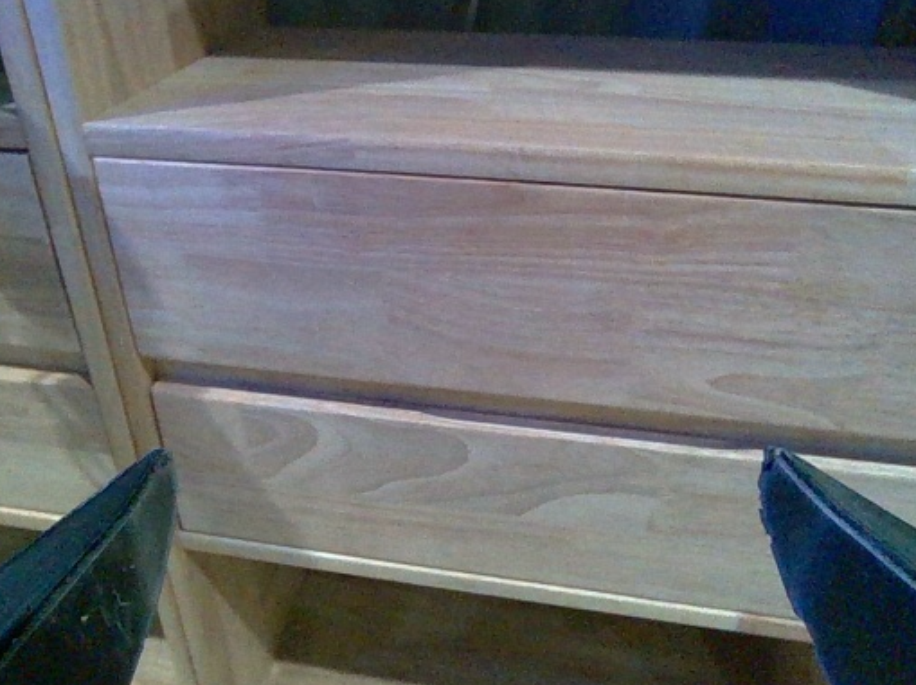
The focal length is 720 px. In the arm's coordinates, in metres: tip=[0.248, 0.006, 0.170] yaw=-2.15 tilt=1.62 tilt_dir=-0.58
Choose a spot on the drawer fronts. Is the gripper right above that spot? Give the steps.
Drawer fronts: at (549, 274)
Spot straight below the gripper: (459, 655)
Gap right in the picture ≈ 0.063 m
Gap up in the picture ≈ 0.260 m
Picture right, in the arm's axes = (cos(yaw), sin(yaw)) = (cos(-2.15), sin(-2.15)) = (-0.547, -0.837)
Picture up, in the arm's axes = (-sin(yaw), cos(yaw)) = (0.837, -0.547)
Move = gap right × picture right + gap up × picture up = 0.063 × (-0.547, -0.837) + 0.260 × (0.837, -0.547) = (0.183, -0.195) m
New position = tip + move = (0.248, 0.006) + (0.183, -0.195) = (0.431, -0.189) m
Distance to move = √(0.183² + (-0.195)²) = 0.267 m
Lined up (within 0.02 m)? 0.267 ≥ 0.02, so no
